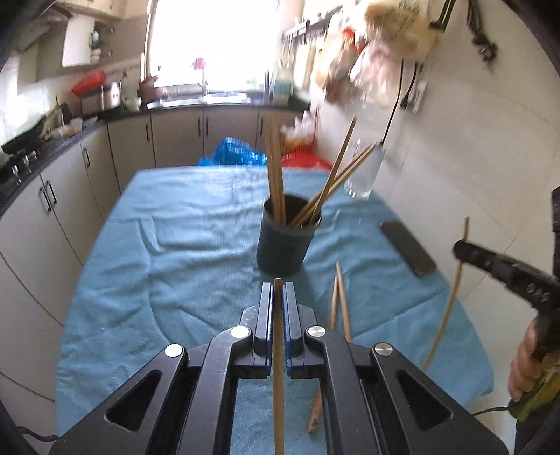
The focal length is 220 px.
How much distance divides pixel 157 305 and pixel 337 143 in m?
1.073

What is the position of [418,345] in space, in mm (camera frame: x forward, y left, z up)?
(248, -218, -174)

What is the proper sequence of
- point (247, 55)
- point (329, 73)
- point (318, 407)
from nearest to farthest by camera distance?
point (318, 407) → point (329, 73) → point (247, 55)

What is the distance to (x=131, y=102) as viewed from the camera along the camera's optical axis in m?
1.084

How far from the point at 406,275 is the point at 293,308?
366mm

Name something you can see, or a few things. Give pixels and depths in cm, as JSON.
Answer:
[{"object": "chopstick", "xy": [279, 367], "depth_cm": 10.9}, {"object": "dark round holder", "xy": [284, 241], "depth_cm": 27.7}]

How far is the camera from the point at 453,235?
18.01 inches

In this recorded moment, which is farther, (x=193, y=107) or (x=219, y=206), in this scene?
(x=193, y=107)

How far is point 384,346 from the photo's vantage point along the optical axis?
6.4cm

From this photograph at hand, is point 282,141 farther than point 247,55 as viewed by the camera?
No

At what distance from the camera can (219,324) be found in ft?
0.825

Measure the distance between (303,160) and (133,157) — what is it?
1.199 m

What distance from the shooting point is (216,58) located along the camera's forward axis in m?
1.360

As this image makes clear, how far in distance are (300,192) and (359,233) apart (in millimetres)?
181

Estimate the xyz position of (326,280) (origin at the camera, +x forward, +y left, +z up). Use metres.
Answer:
(0.335, -0.077, -0.076)

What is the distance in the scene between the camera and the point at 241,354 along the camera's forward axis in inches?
2.83

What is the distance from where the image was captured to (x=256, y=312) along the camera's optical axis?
9.6 cm

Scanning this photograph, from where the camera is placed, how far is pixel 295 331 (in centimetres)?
8.1
